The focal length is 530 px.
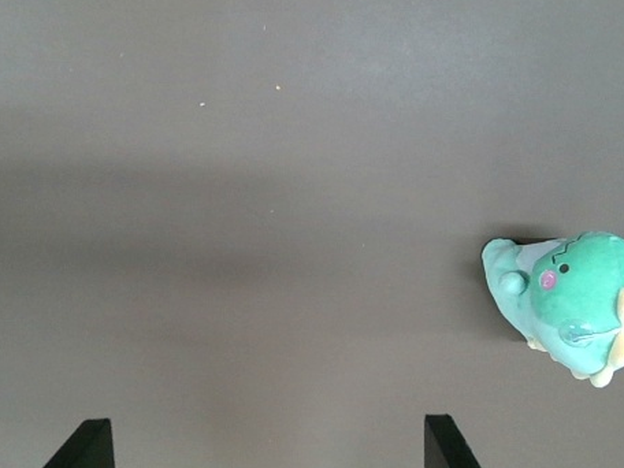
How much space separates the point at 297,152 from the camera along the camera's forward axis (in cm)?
57.9

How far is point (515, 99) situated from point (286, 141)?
247 millimetres

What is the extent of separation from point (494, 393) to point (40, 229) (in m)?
0.57

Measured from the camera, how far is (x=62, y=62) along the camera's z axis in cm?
55.9

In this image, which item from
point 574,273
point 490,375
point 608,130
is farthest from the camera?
point 490,375

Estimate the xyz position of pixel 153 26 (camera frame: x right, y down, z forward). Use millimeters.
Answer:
(-166, -217, 549)

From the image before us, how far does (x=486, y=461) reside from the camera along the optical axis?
670 millimetres

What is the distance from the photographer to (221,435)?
0.67 metres

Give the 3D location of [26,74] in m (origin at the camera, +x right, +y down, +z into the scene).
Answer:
(-0.308, -0.172, 0.562)

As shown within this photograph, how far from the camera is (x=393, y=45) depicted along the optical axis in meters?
0.55

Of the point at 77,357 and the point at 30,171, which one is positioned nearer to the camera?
the point at 30,171

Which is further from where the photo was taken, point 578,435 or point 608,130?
point 578,435

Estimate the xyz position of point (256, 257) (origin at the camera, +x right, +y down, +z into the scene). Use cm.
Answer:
(-6.4, 2.7, 60.8)

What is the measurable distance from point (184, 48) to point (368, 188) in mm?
247

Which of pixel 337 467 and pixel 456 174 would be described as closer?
pixel 456 174

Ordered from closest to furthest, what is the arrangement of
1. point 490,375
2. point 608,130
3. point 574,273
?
point 574,273 → point 608,130 → point 490,375

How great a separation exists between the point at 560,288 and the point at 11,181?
22.75 inches

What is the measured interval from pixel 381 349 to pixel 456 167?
23.0 cm

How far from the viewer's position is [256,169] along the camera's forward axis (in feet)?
1.92

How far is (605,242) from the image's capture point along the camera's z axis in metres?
0.45

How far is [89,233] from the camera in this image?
23.77 inches

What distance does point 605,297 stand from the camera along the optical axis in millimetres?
430

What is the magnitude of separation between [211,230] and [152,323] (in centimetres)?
13.8
